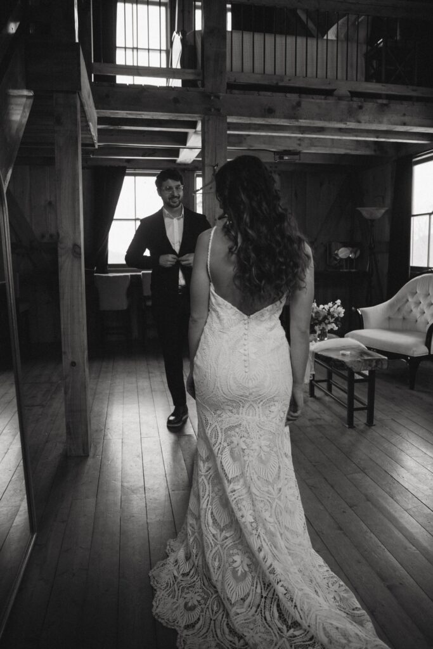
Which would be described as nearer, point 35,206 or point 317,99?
point 317,99

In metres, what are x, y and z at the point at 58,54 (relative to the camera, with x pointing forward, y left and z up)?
(2.99, 0.95, 1.62)

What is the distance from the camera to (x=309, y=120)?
557 centimetres

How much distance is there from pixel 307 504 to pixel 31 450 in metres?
1.98

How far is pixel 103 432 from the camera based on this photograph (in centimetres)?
390

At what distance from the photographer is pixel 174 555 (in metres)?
2.12

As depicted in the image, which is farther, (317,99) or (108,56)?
(108,56)

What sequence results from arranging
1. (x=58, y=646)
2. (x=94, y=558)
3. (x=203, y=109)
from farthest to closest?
(x=203, y=109) > (x=94, y=558) > (x=58, y=646)

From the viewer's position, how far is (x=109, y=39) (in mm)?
6672

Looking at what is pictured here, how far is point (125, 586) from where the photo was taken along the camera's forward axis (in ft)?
6.70

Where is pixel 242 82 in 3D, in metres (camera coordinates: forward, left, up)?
(5.74, -0.30, 2.78)

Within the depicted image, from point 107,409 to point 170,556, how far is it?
2.53m

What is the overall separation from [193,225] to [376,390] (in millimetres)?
2618

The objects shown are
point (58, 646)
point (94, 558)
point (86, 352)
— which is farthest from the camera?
point (86, 352)

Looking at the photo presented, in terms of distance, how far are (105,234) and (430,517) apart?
680cm

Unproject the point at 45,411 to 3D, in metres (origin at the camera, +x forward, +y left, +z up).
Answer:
(4.52, 1.55, -0.78)

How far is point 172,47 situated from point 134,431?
224 inches

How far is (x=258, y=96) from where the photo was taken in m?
5.35

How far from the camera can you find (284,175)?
9.10 metres

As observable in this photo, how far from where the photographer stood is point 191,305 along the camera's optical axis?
1908 millimetres

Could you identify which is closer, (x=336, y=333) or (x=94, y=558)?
(x=94, y=558)

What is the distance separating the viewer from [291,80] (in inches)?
226

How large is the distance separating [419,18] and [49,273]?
606 cm
